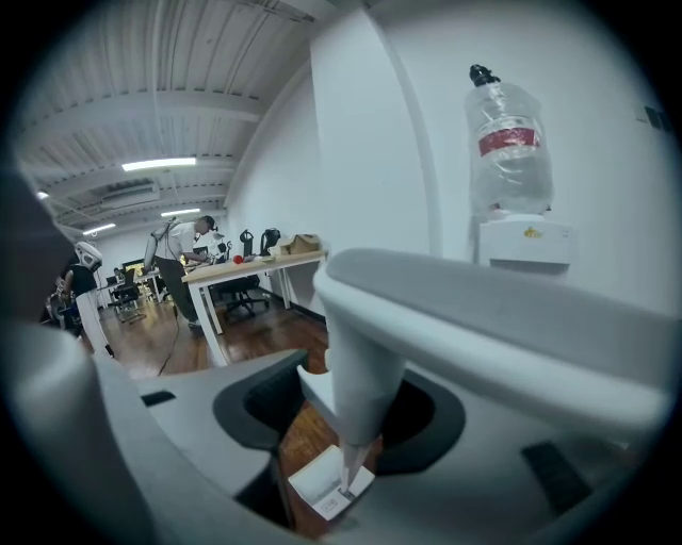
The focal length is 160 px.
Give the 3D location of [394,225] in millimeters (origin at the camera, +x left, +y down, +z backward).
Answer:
(-218, -182, -595)

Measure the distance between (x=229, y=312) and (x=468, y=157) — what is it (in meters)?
2.86

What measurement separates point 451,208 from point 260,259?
114.0 centimetres

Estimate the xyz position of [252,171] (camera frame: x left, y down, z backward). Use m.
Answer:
(1.484, -1.702, -2.284)

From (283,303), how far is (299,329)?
2.792ft

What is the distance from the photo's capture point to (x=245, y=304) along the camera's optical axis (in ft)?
6.55

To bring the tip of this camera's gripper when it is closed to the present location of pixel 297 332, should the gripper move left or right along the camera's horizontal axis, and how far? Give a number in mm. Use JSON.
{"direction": "left", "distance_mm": 390}

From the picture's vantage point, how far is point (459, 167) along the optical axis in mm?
541

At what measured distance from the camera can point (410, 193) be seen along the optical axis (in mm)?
520

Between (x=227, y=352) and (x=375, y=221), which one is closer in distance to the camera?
(x=375, y=221)

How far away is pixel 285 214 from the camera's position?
66.97 inches

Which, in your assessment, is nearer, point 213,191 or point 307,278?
point 307,278

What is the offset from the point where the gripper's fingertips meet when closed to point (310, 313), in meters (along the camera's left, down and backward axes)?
(0.308, 0.415, -1.624)

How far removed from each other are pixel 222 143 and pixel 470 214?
3930 millimetres

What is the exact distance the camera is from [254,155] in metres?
2.12

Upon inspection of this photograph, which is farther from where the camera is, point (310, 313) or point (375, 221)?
point (310, 313)

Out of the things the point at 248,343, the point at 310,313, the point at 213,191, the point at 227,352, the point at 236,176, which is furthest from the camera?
the point at 213,191

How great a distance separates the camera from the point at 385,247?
0.65 metres

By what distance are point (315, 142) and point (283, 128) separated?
75.2cm

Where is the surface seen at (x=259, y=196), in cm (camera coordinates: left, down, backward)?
(122.1, -115.5, -218.7)

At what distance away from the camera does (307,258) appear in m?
1.19

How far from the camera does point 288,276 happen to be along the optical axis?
1970mm

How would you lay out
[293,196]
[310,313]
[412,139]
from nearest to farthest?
[412,139]
[293,196]
[310,313]

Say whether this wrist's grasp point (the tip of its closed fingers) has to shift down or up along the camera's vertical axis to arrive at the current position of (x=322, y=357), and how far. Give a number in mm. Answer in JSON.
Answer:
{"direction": "down", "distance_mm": 579}

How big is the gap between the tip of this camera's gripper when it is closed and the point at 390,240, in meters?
0.59

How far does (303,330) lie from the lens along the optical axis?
1.49 metres

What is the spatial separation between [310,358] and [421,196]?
1192 mm
